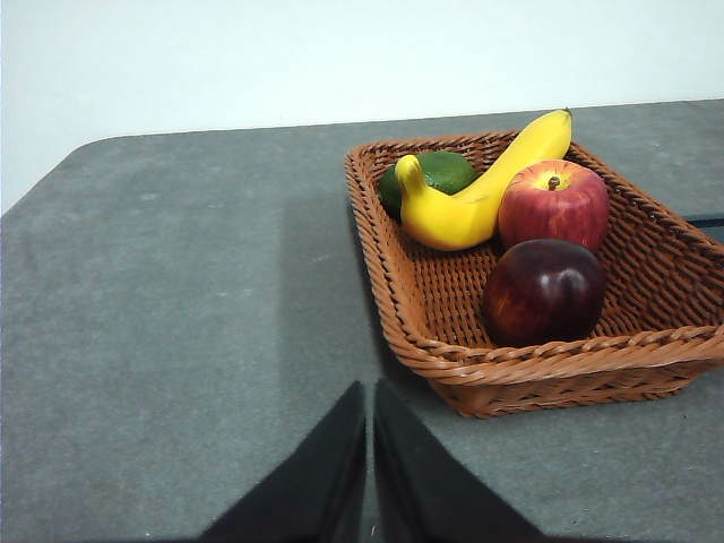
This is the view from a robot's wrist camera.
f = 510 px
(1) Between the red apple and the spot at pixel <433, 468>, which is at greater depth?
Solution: The red apple.
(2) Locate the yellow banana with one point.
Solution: <481, 189>
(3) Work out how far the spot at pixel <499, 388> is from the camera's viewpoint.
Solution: 0.244m.
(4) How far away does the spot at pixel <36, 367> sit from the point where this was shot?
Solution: 0.311m.
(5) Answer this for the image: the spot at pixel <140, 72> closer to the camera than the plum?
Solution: No.
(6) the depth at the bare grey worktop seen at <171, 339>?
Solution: 0.328m.
